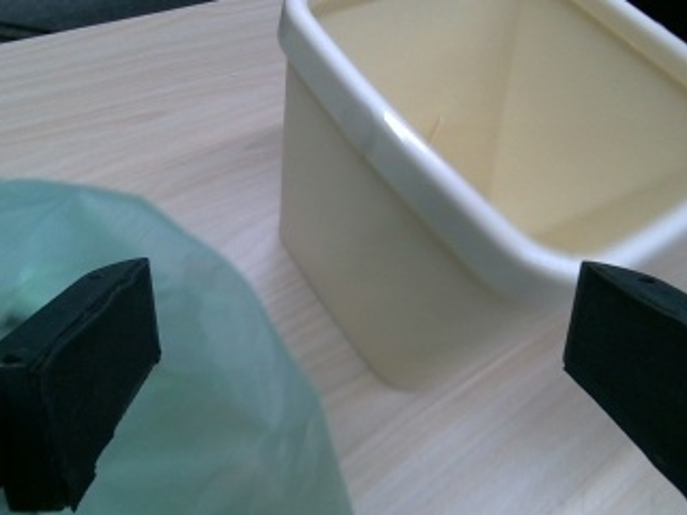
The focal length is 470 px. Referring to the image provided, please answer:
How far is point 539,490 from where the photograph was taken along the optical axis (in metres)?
0.247

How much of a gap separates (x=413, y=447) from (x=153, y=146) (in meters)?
0.252

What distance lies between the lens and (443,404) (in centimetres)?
26.0

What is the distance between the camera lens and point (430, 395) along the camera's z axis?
0.857 ft

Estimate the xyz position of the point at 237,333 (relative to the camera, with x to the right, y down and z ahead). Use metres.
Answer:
(-0.059, 0.042, 0.257)

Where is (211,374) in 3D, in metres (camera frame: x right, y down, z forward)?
(-0.070, 0.062, 0.243)

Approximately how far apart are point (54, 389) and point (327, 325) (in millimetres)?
214

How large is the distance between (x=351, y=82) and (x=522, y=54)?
15.4 centimetres

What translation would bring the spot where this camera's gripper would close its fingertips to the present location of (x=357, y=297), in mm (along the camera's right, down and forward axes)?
(3, 12, 120)

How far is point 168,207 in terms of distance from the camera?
11.47 inches

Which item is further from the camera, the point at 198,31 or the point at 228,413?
the point at 198,31

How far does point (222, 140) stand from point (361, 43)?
144 mm

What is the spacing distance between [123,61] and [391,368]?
0.308 meters

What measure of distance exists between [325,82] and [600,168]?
16.4cm

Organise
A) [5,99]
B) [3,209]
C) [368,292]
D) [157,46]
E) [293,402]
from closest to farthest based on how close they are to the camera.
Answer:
[368,292]
[293,402]
[3,209]
[5,99]
[157,46]

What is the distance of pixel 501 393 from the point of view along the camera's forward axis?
0.270 meters

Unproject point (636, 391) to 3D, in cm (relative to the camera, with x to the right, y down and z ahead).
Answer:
(4.9, 2.2, 8.0)

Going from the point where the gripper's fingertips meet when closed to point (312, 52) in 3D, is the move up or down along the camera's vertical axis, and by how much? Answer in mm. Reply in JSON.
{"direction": "up", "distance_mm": 83}

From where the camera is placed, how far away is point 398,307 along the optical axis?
0.677 ft

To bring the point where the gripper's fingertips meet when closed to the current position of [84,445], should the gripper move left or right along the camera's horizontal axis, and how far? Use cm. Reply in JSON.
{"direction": "left", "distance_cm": 4.2}

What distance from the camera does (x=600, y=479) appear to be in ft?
0.840

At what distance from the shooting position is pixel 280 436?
0.769 feet

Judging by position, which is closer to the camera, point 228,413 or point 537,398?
point 228,413

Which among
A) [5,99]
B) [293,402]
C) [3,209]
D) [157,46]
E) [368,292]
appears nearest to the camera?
[368,292]

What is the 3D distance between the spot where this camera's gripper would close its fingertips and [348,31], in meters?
0.146

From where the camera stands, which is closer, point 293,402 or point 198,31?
point 293,402

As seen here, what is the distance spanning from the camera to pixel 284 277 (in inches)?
11.05
